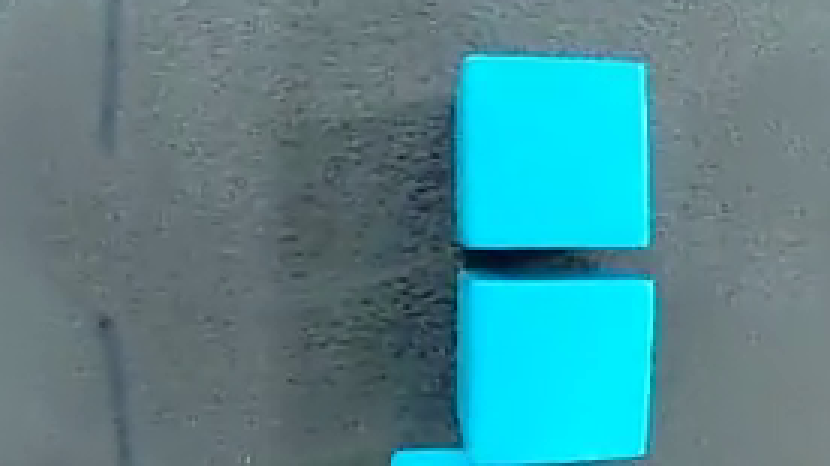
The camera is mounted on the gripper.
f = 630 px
In a coordinate system for this image where y increases upward, would the blue cube located at (554, 347) get a higher y value than the small light-blue plastic-looking cube located at (554, 175)?
=> no
If you spun the picture half a turn, which of the small light-blue plastic-looking cube located at (554, 175) or the blue cube located at (554, 347) would sit higher in the frame?
=> the blue cube
